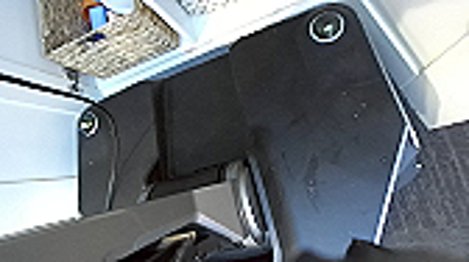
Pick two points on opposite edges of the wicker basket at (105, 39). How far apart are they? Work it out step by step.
Actual size ≈ 36.0 cm
Edges: (43, 39), (177, 39)
Size in pixels = 177 − 43 = 134 px
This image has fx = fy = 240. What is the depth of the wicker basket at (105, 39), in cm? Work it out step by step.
Distance from the camera = focal length × actual size ÷ size in pixels = 240 × 36.0 ÷ 134 = 64.5 cm
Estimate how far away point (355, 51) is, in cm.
38.7
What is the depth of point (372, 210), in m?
0.34
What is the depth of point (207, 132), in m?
0.49
